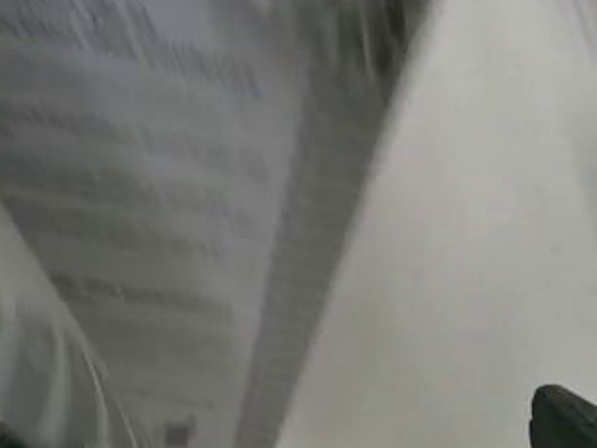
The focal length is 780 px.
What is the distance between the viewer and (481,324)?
389 millimetres

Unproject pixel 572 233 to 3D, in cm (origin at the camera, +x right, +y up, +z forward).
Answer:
(14.1, -0.5, 39.7)

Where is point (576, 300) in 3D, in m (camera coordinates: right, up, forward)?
(0.137, -0.038, 0.377)

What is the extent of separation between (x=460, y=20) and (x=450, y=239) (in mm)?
157

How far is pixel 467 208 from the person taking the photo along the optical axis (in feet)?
1.401

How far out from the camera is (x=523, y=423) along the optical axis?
14.01 inches

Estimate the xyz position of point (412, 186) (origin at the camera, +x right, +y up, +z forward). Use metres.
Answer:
(0.065, 0.021, 0.447)

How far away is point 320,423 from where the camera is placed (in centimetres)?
39.4

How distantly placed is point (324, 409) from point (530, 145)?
18.4 centimetres

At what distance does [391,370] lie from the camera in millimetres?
394

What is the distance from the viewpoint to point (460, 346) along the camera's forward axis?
0.388 metres

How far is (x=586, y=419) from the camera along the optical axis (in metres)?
0.119

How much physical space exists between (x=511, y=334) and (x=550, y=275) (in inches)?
1.46

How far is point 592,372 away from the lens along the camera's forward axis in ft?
1.169

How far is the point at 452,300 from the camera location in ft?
1.318
